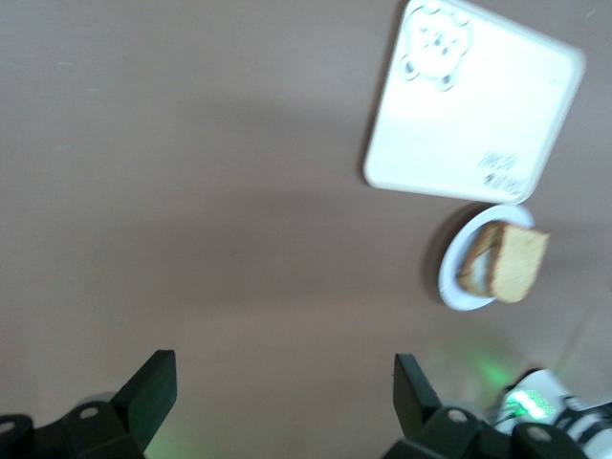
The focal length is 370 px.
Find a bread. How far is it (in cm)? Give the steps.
Location: (500, 268)
Opposite edges: (491, 295), (515, 224)
Apparent size = √((515 − 491)² + (295 − 224)²) = 75 px
Physical size ≈ 13.3 cm
Distance = focal length × physical size ÷ apparent size = 370 × 13.3 ÷ 75 = 65.6 cm
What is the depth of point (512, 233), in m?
0.654
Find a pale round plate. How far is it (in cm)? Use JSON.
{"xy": [455, 296], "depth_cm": 71.2}
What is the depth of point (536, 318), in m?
0.909
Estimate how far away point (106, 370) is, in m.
0.518
